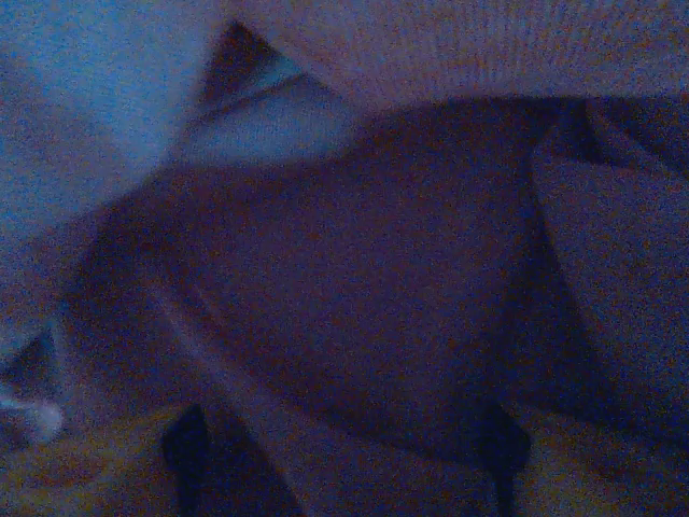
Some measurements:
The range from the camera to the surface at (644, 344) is 7 cm.
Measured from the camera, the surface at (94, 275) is 11 cm away.
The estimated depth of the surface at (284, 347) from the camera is 10 cm.
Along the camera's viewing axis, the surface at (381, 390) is 9 cm out.
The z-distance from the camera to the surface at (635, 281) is 7 cm.
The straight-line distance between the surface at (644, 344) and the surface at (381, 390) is 5 cm.
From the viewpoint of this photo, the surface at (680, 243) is 7 cm away.
